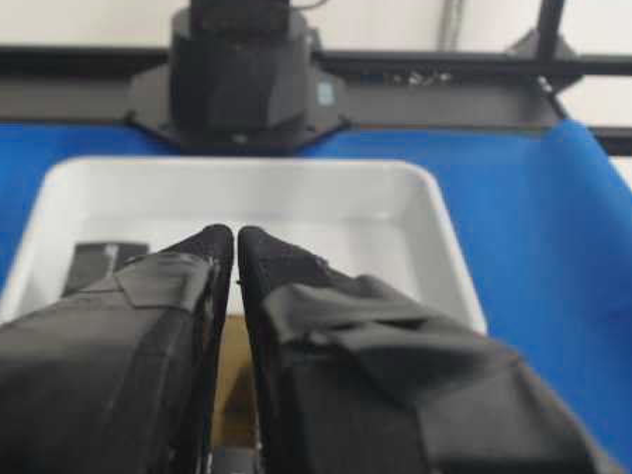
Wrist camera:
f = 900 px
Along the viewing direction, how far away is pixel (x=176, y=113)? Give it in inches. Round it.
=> 29 in, roughly.
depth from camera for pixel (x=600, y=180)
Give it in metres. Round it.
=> About 0.73 m from the camera.
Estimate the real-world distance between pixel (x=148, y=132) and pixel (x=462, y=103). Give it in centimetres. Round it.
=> Somewhere around 31 cm.
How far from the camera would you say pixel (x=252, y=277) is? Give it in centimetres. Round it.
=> Roughly 10 cm.
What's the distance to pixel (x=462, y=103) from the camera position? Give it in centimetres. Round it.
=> Estimated at 86 cm.
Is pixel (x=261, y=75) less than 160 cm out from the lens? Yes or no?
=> yes
